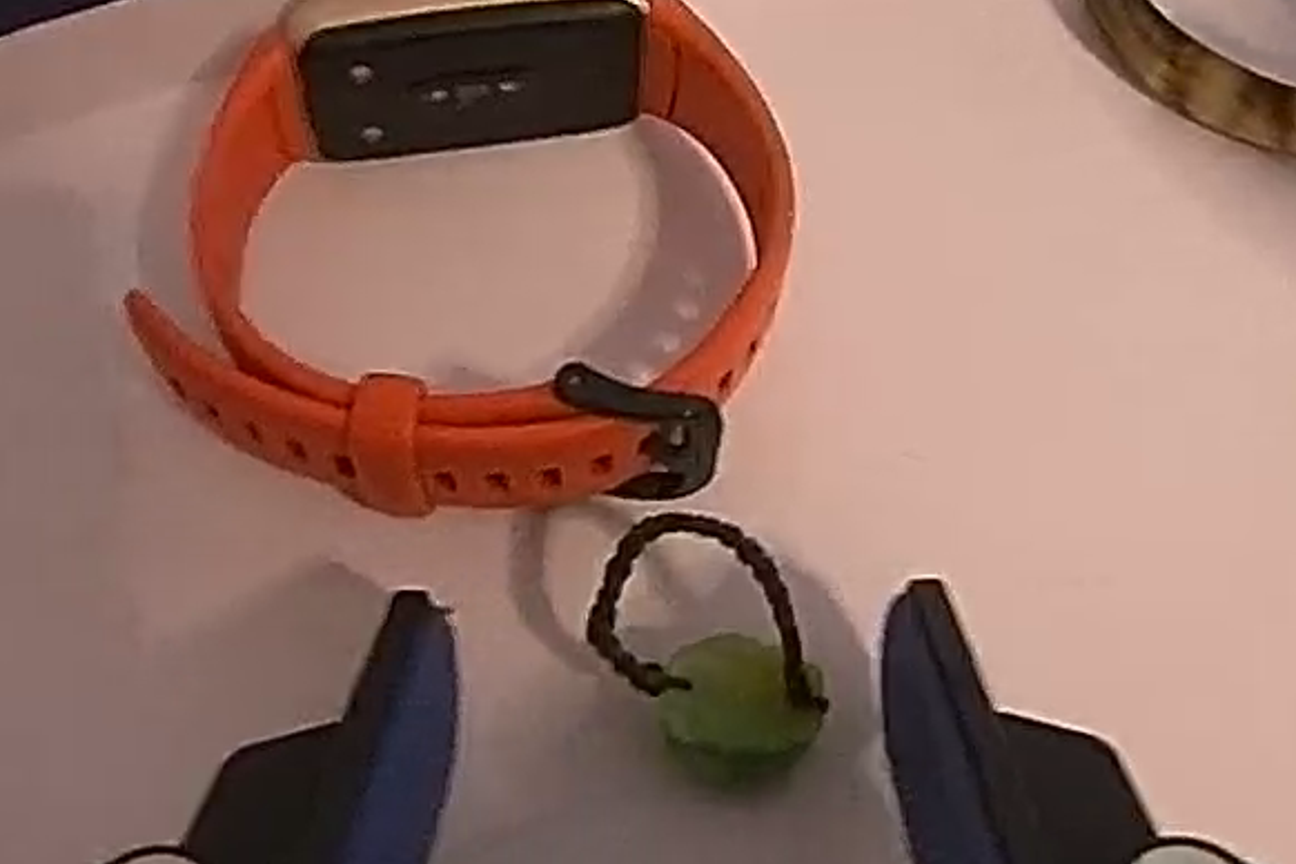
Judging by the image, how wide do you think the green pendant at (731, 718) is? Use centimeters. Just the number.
1.3
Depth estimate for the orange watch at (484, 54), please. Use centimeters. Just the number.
15.7
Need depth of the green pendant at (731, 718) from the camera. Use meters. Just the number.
0.123
